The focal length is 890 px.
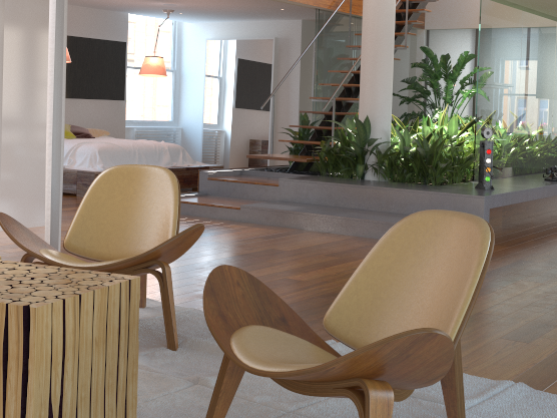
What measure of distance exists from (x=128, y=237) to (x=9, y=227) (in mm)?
585

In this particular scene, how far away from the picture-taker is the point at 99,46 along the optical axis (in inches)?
492

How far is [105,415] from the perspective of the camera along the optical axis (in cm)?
263

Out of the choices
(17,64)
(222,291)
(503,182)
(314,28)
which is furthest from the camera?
(314,28)

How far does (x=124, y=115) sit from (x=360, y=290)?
34.8 ft

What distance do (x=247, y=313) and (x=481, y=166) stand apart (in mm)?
5677

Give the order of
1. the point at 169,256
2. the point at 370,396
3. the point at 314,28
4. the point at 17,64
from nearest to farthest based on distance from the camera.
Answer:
the point at 370,396 → the point at 169,256 → the point at 17,64 → the point at 314,28

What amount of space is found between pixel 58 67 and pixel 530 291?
315cm

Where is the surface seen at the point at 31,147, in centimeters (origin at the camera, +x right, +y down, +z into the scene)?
(-200, -50, 725)

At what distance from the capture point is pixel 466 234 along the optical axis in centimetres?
270

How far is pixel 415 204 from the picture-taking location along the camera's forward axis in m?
7.73

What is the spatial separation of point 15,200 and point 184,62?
290 inches

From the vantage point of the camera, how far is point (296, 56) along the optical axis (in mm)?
12930

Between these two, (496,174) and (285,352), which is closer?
(285,352)

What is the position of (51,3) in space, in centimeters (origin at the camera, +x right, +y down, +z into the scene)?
(-135, -122, 524)

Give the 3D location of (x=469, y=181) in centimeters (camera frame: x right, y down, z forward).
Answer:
(200, -28, 924)

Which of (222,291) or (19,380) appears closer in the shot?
(19,380)

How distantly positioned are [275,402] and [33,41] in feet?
16.0

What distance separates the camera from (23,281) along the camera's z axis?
262 centimetres

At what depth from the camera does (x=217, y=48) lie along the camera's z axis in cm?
1363

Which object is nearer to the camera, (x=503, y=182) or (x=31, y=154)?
(x=31, y=154)

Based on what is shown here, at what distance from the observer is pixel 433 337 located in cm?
214

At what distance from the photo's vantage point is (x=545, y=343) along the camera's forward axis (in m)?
4.14
